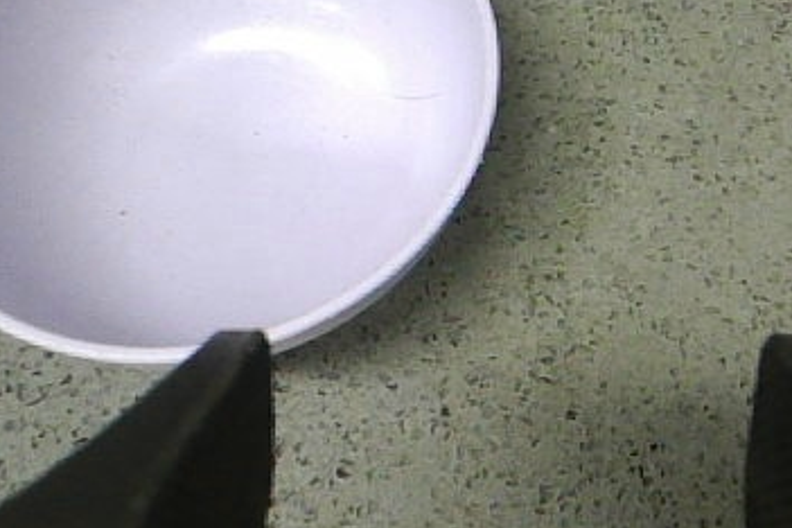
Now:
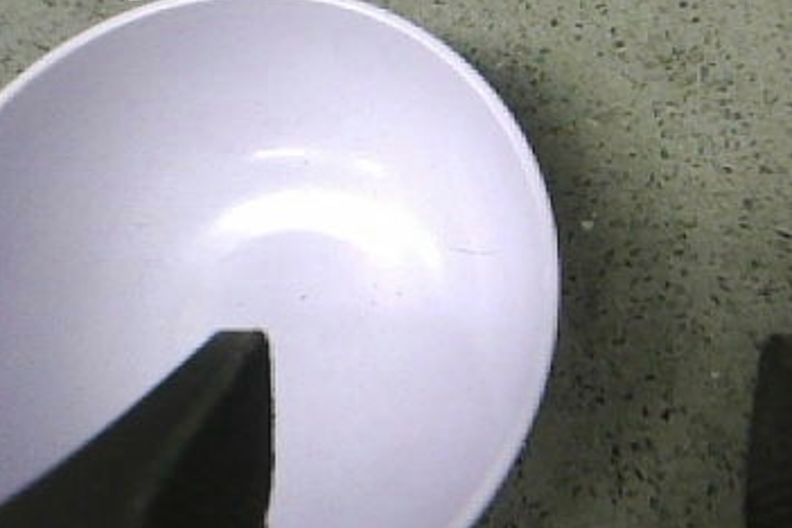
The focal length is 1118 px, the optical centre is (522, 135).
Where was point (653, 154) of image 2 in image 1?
[581, 43]
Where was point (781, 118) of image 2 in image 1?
[695, 22]
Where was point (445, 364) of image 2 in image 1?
[385, 184]
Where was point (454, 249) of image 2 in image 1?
[401, 88]
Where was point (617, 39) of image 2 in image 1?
out of view
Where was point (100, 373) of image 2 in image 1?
[66, 169]
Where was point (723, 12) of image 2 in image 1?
out of view
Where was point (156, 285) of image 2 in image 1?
[123, 106]
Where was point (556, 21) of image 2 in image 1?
out of view
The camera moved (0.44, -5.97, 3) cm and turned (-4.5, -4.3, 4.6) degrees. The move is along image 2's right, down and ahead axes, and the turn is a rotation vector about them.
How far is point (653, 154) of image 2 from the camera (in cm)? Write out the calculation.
Match in image 1: (581, 43)
Lens distortion: small
Without the rotation = (581, 43) rotated by (4.5, 4.3, -4.6) degrees = (655, -55)
Parallax in y = -55 - 154 = -209 px
Pixels from centre = -55 - 135 = -190 px
Depth = (focal length * move down - pixels from centre * move ahead) / parallax = (1118 * (-5.97) - (-190) * 3) / (-209) = (-6674.46 - (-570)) / (-209) = -6104.46 / (-209) = 29.2 cm
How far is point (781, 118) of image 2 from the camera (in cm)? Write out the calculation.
Match in image 1: (695, 22)
Lens distortion: small
Without the rotation = (695, 22) rotated by (4.5, 4.3, -4.6) degrees = (771, -87)
Parallax in y = -87 - 118 = -205 px
Pixels from centre = -87 - 135 = -222 px
Depth = (focal length * move down - pixels from centre * move ahead) / parallax = (1118 * (-5.97) - (-222) * 3) / (-205) = (-6674.46 - (-666)) / (-205) = -6008.46 / (-205) = 29.3 cm
